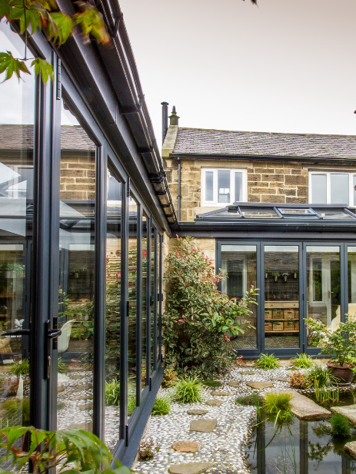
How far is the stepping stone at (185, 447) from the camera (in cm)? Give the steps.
Edge pixels: (171, 445), (199, 447)
Actual size ≈ 24.9 cm
Size in the image = √((199 - 171)² + (447 - 445)²) = 28 px
Focal length ≈ 400 px
Depth = focal length · actual size / size in the image = 400 · 24.9 / 28 = 355.7 cm
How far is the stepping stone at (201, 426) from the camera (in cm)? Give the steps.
Edge pixels: (189, 425), (216, 425)
Actual size ≈ 27.5 cm
Size in the image = 216 - 189 = 27 px
Depth = focal length · actual size / size in the image = 400 · 27.5 / 27 = 407.4 cm
